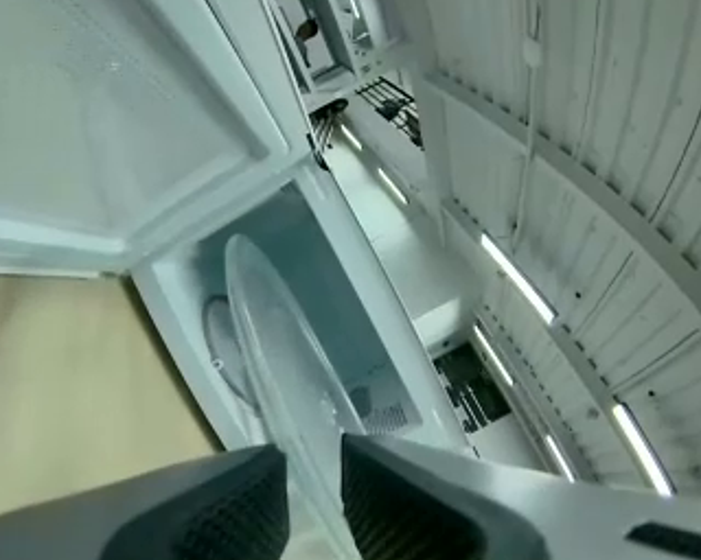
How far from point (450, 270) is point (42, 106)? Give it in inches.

Roughly 178.1 in.

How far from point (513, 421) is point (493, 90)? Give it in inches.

Roughly 165.1 in.

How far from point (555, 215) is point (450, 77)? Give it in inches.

Roughly 70.9 in.

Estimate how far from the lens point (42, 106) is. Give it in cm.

10.3 cm, roughly.

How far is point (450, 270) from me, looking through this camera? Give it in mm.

4380 mm or so.

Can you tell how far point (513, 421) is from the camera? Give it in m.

Looks like 4.346 m.

